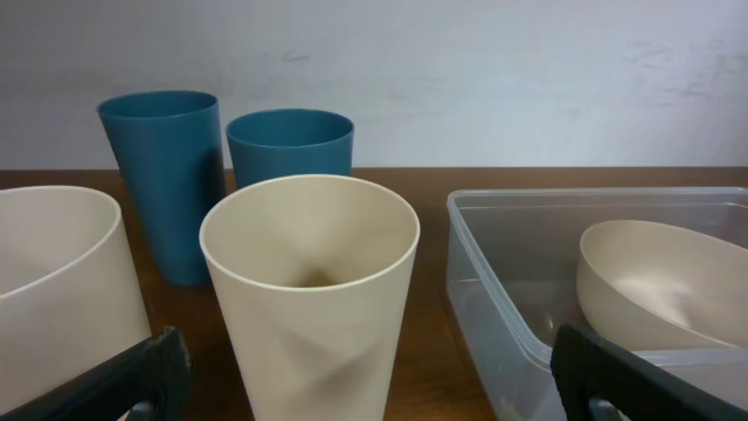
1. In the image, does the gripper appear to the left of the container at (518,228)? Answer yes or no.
Yes
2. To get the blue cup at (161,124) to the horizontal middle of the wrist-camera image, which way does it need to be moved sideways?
Right
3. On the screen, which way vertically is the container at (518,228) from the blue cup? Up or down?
Down
